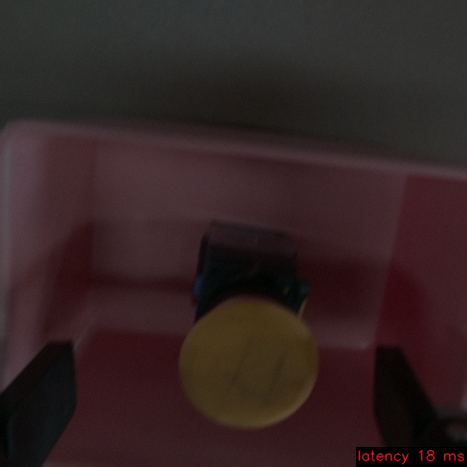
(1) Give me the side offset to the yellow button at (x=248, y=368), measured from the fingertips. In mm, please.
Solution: right: 7
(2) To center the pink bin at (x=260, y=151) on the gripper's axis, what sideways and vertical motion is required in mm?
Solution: right: 10, up: 68
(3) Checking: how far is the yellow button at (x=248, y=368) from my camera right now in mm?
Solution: 137
